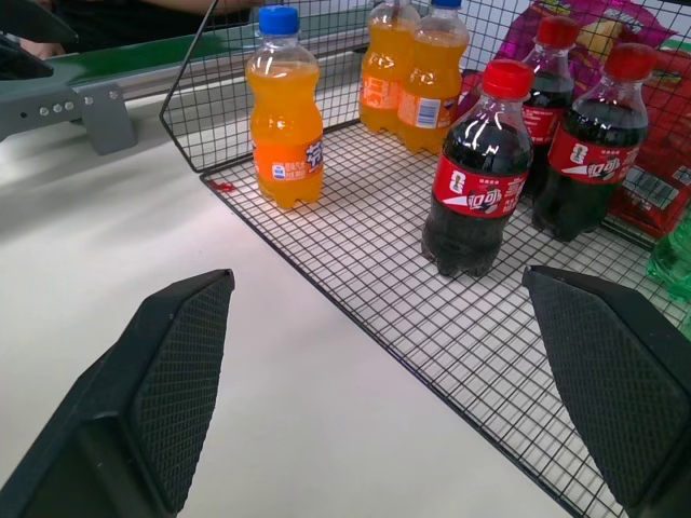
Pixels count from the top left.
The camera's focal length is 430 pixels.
the cola bottle - width: 2.4 inches.
real length of the cola bottle: 6.1 inches.
